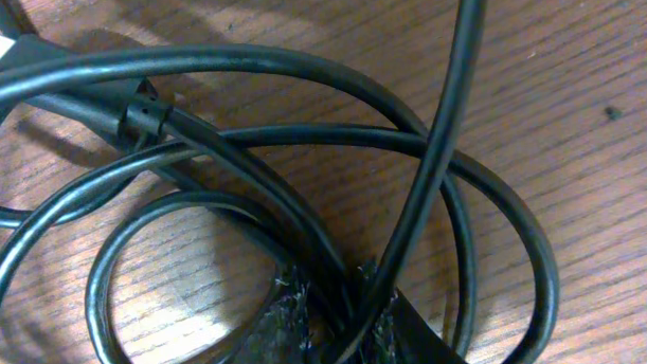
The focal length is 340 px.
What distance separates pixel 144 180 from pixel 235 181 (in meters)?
0.024

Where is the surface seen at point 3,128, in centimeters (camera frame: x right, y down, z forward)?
(-8.7, -1.5, 9.2)

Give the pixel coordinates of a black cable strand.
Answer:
(412, 202)

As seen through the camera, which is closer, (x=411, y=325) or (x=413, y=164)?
(x=411, y=325)

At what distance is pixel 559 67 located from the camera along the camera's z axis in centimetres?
8.5

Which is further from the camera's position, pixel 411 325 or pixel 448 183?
pixel 448 183

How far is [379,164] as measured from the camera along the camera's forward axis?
9.1 cm

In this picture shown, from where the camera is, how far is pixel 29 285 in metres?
0.100

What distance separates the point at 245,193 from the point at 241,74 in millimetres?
31

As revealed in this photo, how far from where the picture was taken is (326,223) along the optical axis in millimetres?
94

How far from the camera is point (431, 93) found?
8.7cm

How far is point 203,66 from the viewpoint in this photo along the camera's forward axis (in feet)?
0.233

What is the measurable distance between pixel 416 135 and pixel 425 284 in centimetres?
4.3

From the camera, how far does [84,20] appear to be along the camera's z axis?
8.7 centimetres

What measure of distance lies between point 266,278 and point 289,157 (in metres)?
0.035

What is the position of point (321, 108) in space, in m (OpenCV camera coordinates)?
(-0.001, -0.019, 0.089)

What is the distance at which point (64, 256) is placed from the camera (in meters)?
0.098
